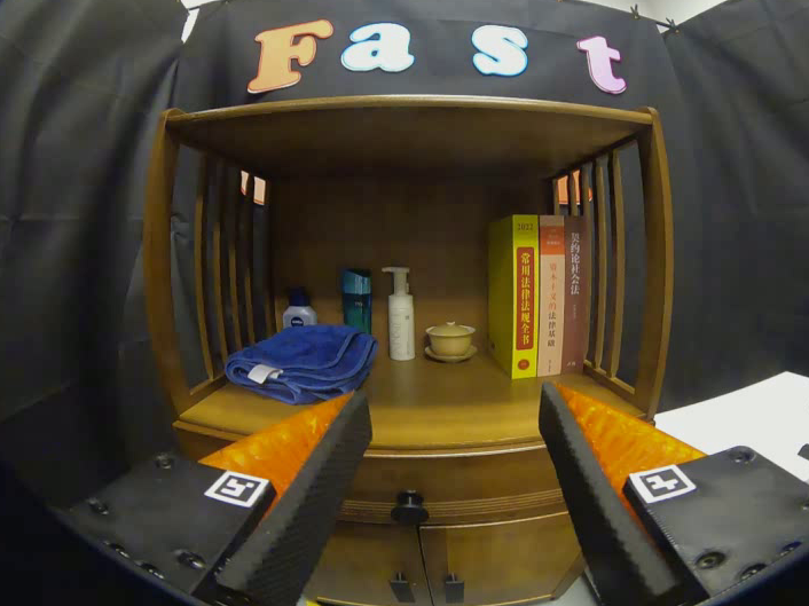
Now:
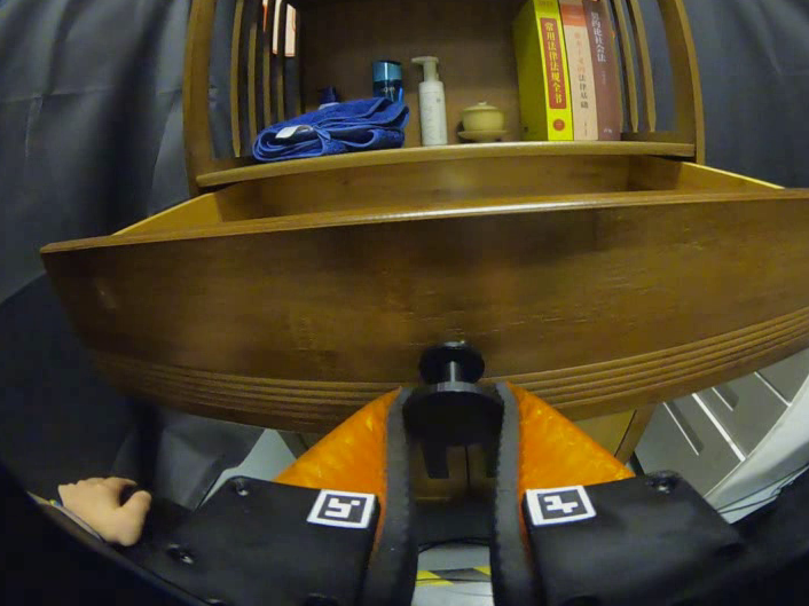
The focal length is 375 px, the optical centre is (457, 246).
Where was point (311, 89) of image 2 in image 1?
[280, 280]
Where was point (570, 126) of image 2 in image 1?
[534, 365]
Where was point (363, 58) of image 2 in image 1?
[334, 253]
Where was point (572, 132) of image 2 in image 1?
[536, 370]
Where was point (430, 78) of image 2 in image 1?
[400, 291]
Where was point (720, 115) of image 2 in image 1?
[691, 276]
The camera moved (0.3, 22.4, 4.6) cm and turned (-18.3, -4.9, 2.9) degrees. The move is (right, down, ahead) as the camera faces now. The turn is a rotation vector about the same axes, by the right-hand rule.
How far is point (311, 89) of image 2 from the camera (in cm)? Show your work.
Match in image 1: (280, 280)
Lens distortion: too large to triangulate
Depth ≈ 63.8 cm
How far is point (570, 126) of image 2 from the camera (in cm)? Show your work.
Match in image 1: (534, 365)
Lens distortion: too large to triangulate
Depth ≈ 51.3 cm
